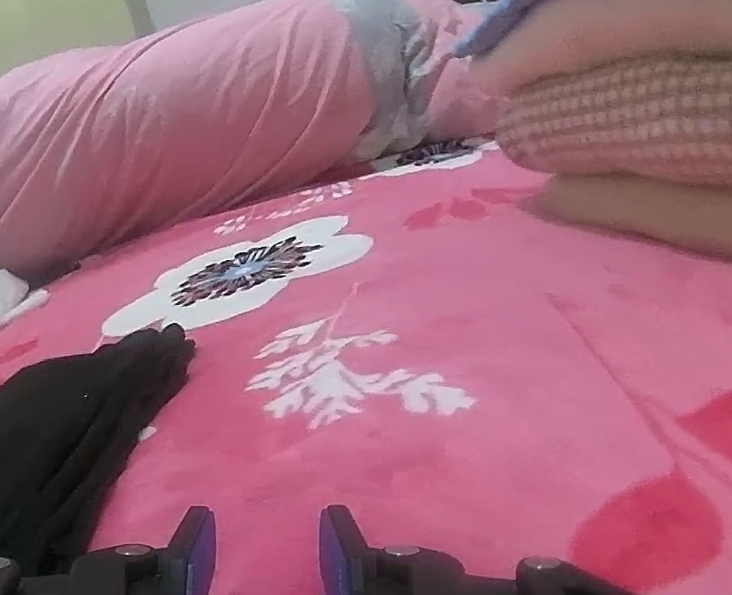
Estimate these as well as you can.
The range from the camera to the surface at (x=242, y=495) is 21.3 centimeters.
Taking depth into account, the rolled pink duvet at (x=120, y=124) and the surface at (x=400, y=1) are 46.6 centimeters apart.
The direct distance between the surface at (x=722, y=237) and the surface at (x=242, y=495) works out to 28.8 centimeters.
Checking the surface at (x=225, y=528) against the rolled pink duvet at (x=120, y=124), the one with less depth is the surface at (x=225, y=528).
The camera is separated from the surface at (x=400, y=1) by 92.3 centimeters.
The distance separating the surface at (x=296, y=498) and the surface at (x=410, y=349) is roughly 11.4 centimeters.
From the viewpoint of this photo, the surface at (x=722, y=237) is 32.3 centimeters away.
